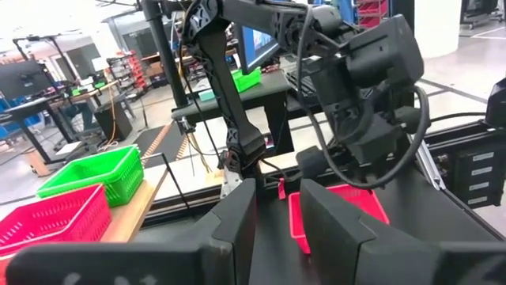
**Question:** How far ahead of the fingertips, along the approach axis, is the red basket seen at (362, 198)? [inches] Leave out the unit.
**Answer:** 11.9

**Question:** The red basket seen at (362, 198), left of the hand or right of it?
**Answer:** right

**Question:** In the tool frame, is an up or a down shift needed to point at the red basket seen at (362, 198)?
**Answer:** down

